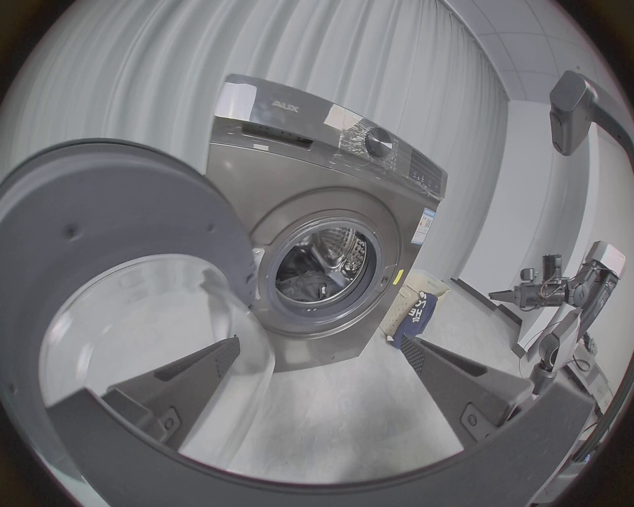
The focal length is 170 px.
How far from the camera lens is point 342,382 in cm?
60.3

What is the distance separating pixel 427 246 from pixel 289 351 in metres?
1.50

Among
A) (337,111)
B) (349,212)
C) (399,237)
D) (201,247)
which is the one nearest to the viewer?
(201,247)

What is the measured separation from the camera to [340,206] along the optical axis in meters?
0.35

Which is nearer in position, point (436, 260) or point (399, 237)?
point (399, 237)

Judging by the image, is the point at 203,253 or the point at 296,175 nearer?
the point at 203,253

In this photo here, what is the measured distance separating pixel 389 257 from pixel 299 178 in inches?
13.26

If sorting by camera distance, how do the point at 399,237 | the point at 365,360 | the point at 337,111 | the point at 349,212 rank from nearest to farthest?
the point at 337,111
the point at 349,212
the point at 399,237
the point at 365,360

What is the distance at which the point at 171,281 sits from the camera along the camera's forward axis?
0.13m

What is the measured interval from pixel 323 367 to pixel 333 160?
2.478 feet

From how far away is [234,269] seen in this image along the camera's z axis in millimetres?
233

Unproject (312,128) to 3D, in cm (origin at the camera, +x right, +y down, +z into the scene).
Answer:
(-0.7, -20.7, 24.7)

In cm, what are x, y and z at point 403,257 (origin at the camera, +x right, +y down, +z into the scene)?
(26.0, 1.4, 48.5)

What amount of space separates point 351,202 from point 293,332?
0.40 meters

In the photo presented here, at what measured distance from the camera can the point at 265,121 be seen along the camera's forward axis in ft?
0.71

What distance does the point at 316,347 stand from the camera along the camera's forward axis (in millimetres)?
558

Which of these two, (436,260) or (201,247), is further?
(436,260)

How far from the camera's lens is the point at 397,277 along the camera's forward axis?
1.692ft

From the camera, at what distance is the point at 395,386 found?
613 millimetres

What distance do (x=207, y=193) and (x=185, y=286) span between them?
9.7 cm

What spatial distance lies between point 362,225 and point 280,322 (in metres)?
0.34

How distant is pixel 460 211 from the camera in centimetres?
140.7

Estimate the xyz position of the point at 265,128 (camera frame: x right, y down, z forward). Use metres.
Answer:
(-0.080, -0.196, 0.226)
